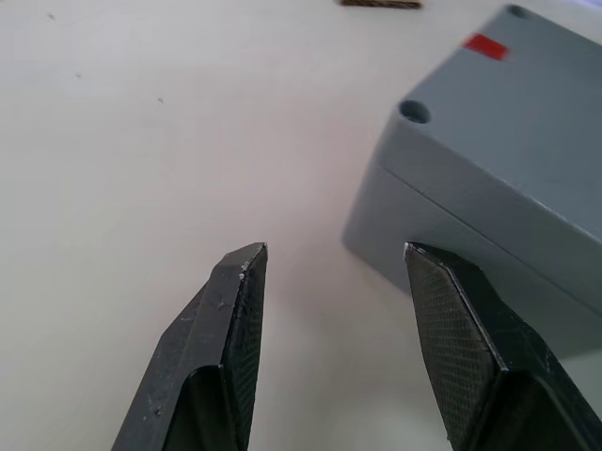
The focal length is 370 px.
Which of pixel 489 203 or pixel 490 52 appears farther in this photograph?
pixel 490 52

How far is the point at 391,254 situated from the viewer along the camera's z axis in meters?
0.108

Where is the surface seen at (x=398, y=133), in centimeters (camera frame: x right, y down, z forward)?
(2.2, -2.0, 8.1)

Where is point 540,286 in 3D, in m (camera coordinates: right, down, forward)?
(0.055, 0.015, 0.083)

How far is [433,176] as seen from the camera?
8.2cm

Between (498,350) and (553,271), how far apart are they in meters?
0.034

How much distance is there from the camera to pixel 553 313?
85mm

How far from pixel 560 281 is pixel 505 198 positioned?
2.3 centimetres

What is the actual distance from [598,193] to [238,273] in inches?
2.96

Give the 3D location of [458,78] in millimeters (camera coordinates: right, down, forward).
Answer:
(39, -36, 91)

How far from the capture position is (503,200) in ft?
0.246

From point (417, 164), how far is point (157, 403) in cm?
6.8

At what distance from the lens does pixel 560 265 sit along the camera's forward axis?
7.6 cm

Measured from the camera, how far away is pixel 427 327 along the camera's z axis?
81 mm

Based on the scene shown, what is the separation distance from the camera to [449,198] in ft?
0.273

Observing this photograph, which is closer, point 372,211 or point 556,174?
point 556,174

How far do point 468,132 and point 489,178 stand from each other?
0.012m

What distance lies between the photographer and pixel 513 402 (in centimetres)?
5.6

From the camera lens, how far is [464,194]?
80mm
